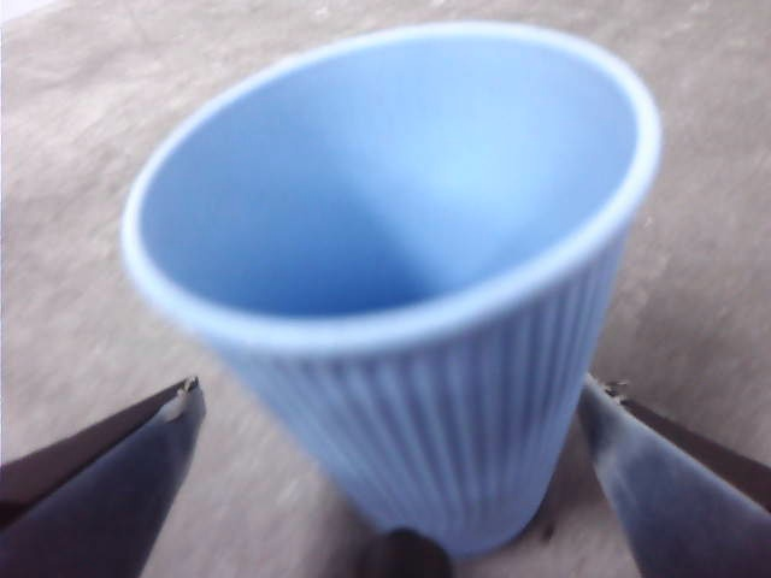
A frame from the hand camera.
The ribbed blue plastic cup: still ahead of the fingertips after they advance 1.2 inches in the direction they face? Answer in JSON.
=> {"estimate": false}
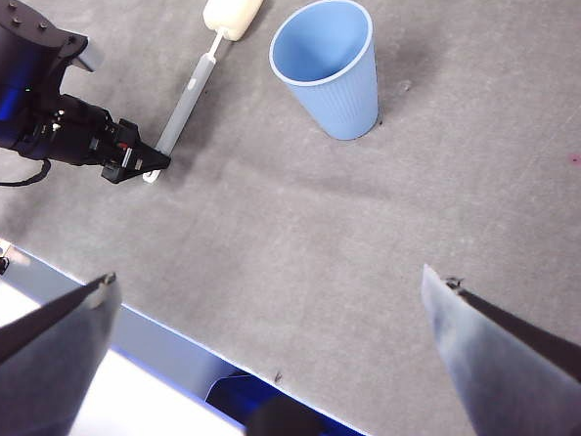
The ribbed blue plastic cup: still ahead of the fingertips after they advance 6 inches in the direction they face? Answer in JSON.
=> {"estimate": true}
